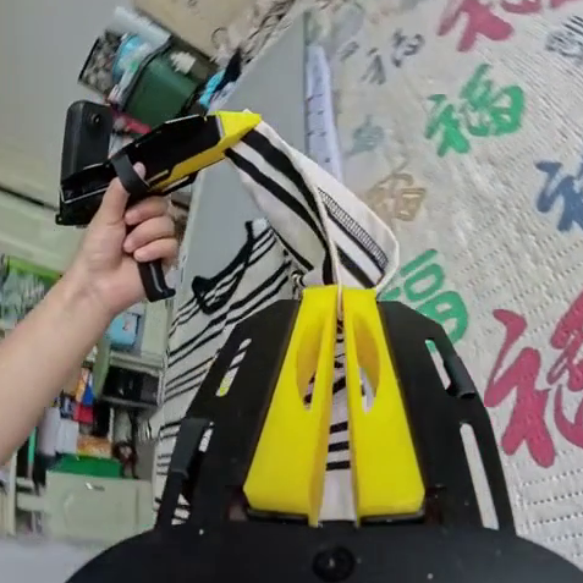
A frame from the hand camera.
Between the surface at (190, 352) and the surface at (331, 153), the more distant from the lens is the surface at (190, 352).
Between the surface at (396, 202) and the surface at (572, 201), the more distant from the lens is the surface at (396, 202).
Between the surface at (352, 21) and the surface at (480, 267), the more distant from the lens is the surface at (352, 21).
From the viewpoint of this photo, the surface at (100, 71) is 1811 mm away.
